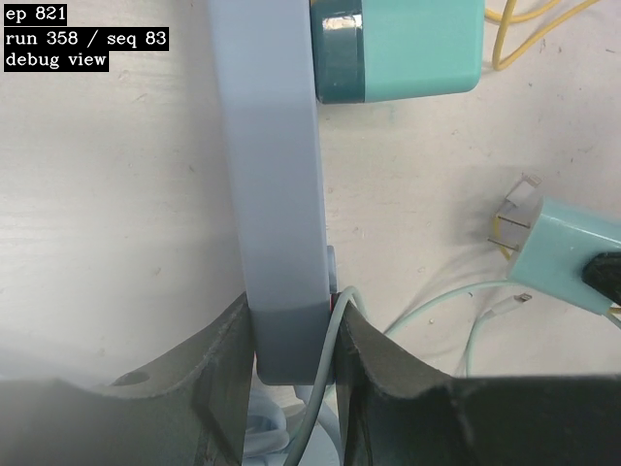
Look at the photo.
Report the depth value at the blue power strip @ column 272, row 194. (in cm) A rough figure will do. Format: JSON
{"estimate_cm": 11}
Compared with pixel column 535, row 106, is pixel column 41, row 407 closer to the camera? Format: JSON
{"estimate": true}
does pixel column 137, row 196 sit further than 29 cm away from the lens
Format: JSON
{"estimate": false}
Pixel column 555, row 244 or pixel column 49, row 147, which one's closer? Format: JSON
{"estimate": "pixel column 49, row 147"}
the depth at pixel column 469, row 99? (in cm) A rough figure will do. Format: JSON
{"estimate_cm": 19}
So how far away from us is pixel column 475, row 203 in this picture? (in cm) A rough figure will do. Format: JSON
{"estimate_cm": 21}
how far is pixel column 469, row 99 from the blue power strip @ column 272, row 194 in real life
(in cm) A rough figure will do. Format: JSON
{"estimate_cm": 13}
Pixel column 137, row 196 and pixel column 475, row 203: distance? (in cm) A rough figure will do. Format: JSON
{"estimate_cm": 17}
